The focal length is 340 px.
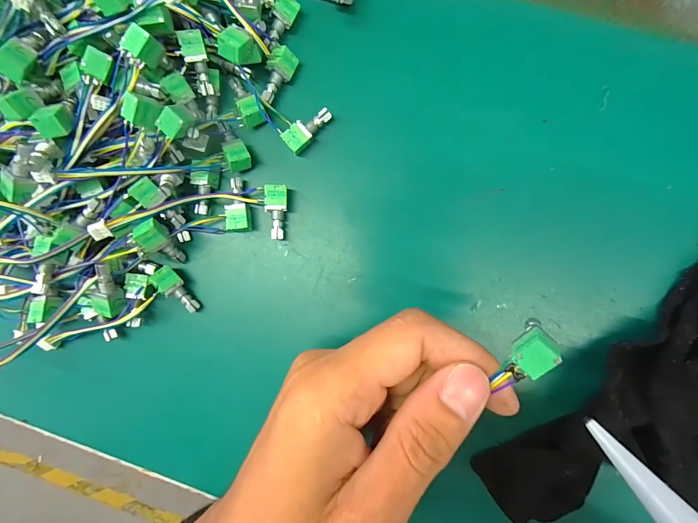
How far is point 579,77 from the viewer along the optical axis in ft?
0.588

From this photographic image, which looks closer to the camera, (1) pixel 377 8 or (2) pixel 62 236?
(2) pixel 62 236

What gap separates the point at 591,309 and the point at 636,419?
2.04 inches

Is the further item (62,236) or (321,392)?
(62,236)

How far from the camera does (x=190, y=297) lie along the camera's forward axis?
189 millimetres

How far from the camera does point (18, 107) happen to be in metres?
0.151

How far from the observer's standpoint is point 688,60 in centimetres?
17.5

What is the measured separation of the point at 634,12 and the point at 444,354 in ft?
0.681

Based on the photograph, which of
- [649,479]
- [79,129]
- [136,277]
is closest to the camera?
[649,479]

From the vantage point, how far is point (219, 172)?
0.618 feet

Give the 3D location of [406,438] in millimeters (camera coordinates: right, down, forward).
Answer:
(19, 59, 114)

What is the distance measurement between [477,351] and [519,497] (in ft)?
0.346

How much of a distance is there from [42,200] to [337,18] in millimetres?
176

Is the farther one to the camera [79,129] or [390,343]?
[79,129]

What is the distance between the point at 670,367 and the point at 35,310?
0.984 ft

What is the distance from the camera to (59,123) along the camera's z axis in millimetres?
153

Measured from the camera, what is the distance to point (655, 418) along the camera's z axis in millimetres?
152

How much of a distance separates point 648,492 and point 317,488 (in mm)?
95

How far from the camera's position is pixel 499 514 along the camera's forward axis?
0.580 ft

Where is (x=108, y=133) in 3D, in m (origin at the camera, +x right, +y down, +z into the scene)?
(-0.118, -0.063, 0.170)

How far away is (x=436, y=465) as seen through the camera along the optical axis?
0.112 meters

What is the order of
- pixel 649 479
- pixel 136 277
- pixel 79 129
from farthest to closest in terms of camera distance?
1. pixel 136 277
2. pixel 79 129
3. pixel 649 479

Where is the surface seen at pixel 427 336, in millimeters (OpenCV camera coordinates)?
(28, 27, 123)
